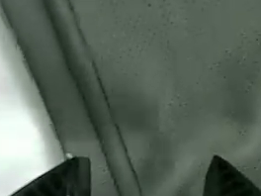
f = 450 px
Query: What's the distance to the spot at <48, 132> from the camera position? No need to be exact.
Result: Around 14 cm.
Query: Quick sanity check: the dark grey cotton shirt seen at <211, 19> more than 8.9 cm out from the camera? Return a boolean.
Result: True
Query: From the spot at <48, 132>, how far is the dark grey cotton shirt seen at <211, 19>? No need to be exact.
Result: Around 6 cm.
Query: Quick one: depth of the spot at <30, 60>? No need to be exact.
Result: Around 13 cm.
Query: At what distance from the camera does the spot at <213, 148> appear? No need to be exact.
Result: Around 15 cm.
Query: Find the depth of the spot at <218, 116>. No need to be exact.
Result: Around 14 cm.
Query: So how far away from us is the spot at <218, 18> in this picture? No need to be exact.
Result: Around 13 cm.
